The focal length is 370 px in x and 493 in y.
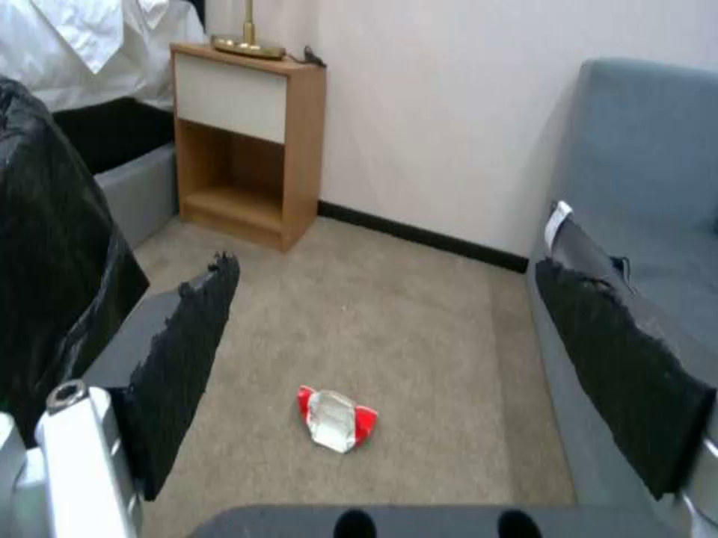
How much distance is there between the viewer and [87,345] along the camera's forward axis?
31.0 cm

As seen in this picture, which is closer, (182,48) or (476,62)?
(182,48)

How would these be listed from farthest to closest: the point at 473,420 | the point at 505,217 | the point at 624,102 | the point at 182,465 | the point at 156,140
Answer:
the point at 505,217
the point at 156,140
the point at 624,102
the point at 473,420
the point at 182,465

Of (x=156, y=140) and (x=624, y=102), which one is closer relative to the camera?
(x=624, y=102)

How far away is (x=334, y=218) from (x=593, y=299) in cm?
140.1

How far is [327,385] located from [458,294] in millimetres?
551

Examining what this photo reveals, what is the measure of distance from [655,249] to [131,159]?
53.38 inches

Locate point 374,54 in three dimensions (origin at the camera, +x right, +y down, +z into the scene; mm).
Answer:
(48, -575, 1289)

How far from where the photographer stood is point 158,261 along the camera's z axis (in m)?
1.070

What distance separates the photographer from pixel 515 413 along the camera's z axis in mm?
833

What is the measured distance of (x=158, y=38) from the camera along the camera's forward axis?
1.139 metres

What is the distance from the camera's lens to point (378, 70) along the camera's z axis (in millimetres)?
1300

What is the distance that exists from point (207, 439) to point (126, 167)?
70.5 centimetres

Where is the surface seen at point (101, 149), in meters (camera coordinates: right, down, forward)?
(-0.695, -0.245, 0.969)

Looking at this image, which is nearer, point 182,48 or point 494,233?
point 182,48

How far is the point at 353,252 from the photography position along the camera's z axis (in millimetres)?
1292

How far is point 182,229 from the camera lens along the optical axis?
122.7 cm

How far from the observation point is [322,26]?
1307 mm

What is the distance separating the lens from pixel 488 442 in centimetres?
76.1

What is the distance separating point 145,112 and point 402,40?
33.35 inches

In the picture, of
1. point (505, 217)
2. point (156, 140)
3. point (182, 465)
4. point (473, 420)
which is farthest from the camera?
point (505, 217)

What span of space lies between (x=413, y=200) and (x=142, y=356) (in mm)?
1356

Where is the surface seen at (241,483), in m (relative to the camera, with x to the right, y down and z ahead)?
(-0.204, 0.275, 0.624)
